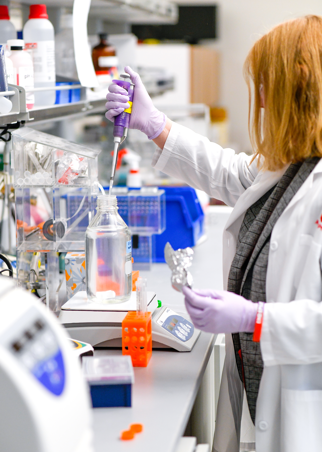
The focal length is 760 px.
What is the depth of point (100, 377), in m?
1.278
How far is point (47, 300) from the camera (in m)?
1.631
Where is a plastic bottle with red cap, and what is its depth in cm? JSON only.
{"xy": [41, 52], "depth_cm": 176.2}
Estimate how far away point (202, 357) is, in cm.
147.3
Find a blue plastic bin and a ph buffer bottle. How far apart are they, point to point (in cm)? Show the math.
Blue plastic bin: at (175, 223), depth ≈ 213.9 cm
Ph buffer bottle: at (108, 255), depth ≈ 157.7 cm
Gap across the image ≈ 16.5 cm
Depth gap = 213.9 − 157.7 = 56.2 cm
Distance = √(gap across the image² + depth gap²) = √(16.5² + 56.2²) = 58.6 cm
